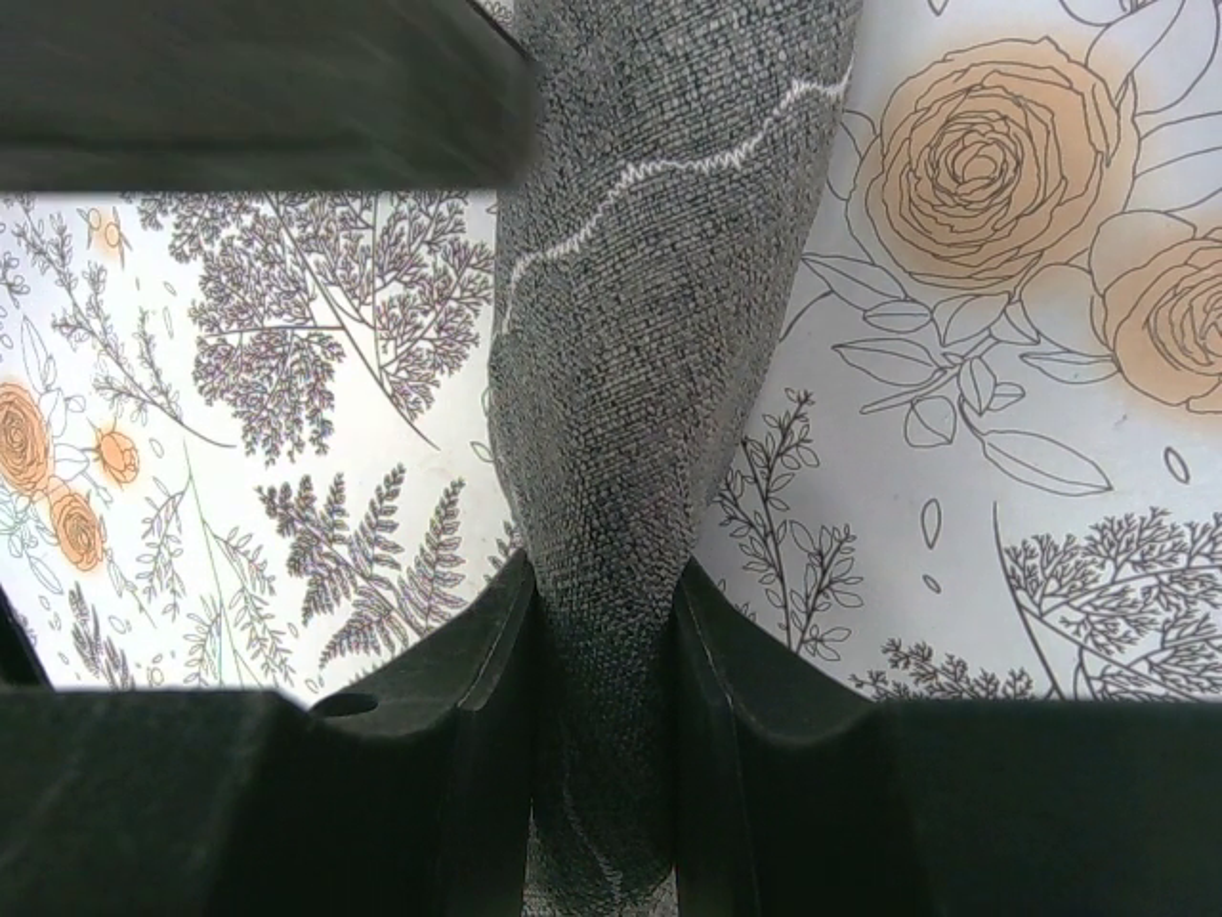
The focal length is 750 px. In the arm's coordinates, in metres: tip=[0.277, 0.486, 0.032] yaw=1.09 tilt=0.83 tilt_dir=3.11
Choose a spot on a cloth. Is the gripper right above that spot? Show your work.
Cloth: at (652, 237)
Where the gripper would land: (631, 548)
Gap right in the image ~ 0.025 m
Gap up in the image ~ 0.055 m
Image right, in the arm's axes = (cos(yaw), sin(yaw)) = (cos(1.09), sin(1.09)) = (0.462, 0.887)
Image up, in the arm's axes = (-sin(yaw), cos(yaw)) = (-0.887, 0.462)
Move = gap right * image right + gap up * image up = 0.025 * (0.462, 0.887) + 0.055 * (-0.887, 0.462) = (-0.037, 0.048) m
New position = tip + move = (0.277, 0.486) + (-0.037, 0.048) = (0.240, 0.534) m
Length of the move = sqrt((-0.037)**2 + 0.048**2) = 0.061 m
Lined up (within 0.02 m)? 0.061 >= 0.02, so no
